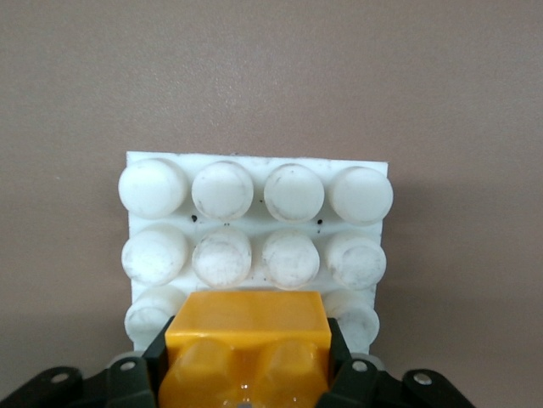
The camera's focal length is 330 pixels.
[request] Estimate depth: the spot at pixel [181, 281].
[reply] 16.3 centimeters.
[request] Estimate the distance between the camera and the spot at pixel [349, 17].
[reply] 15.5 centimeters.
[request] How far is the spot at pixel [27, 214] from where the picture was taken?
[reply] 16.6 centimeters.
[request] How far back from the lens is the spot at pixel [224, 246]?
[reply] 15.0 centimeters.
[request] Depth of the spot at pixel [366, 348] from the viewer?
[reply] 15.9 centimeters.
